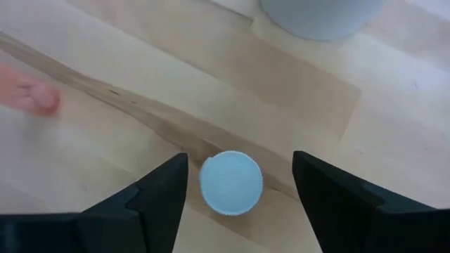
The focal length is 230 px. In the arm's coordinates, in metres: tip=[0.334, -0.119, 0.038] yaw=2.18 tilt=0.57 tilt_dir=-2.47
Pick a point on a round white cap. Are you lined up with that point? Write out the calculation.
Round white cap: at (230, 182)
Going straight down, the gripper lands at: (246, 163)
Offset right in the picture ≈ -0.007 m
Offset up in the picture ≈ -0.008 m
Picture right, in the arm's axes = (cos(yaw), sin(yaw)) = (cos(2.18), sin(2.18)) = (-0.572, 0.820)
Picture up, in the arm's axes = (-sin(yaw), cos(yaw)) = (-0.820, -0.572)
Move = offset right · picture right + offset up · picture up = -0.007 · (-0.572, 0.820) + (-0.008) · (-0.820, -0.572) = (0.011, -0.001) m
Goal = tip + move = (0.334, -0.119) + (0.011, -0.001) = (0.345, -0.120) m
Distance to move = √(0.011² + (-0.001)²) = 0.011 m
Lined up (within 0.02 m)? 0.011 < 0.02, so yes
